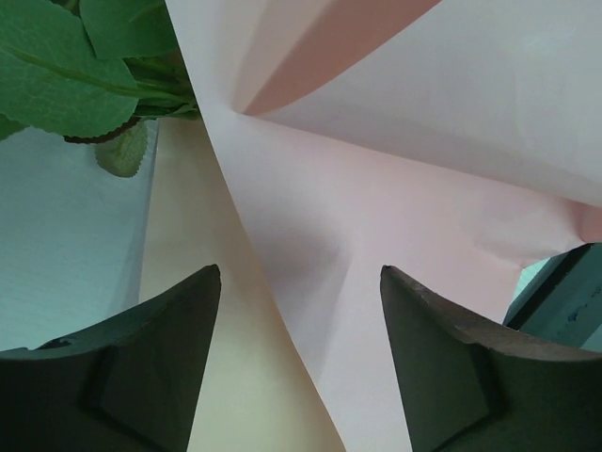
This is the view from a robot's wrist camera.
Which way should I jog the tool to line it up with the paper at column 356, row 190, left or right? right
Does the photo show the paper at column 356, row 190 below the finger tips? no
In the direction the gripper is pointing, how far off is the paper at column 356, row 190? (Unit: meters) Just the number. 0.053
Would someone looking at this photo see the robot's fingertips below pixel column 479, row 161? yes
